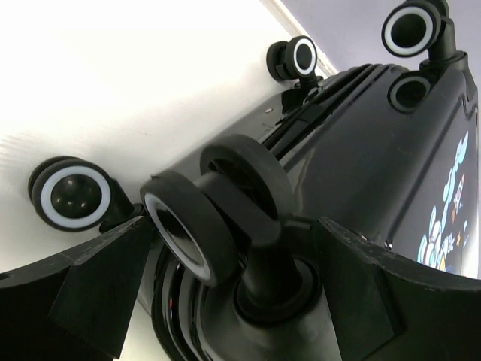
the twin black wheel located at (218,218) lateral offset from jaws - 0.4 centimetres left.
